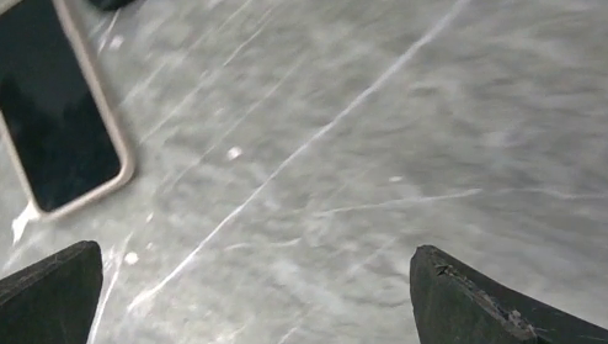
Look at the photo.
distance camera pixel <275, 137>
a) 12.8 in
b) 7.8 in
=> a
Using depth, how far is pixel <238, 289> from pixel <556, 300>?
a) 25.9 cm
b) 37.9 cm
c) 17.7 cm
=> c
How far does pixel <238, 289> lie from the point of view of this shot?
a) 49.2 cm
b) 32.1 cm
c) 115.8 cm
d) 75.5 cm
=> b
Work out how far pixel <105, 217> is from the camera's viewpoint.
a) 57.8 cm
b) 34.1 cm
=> b
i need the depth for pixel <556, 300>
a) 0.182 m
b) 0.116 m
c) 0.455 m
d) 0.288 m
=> d
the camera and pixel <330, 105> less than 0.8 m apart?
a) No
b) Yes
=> b
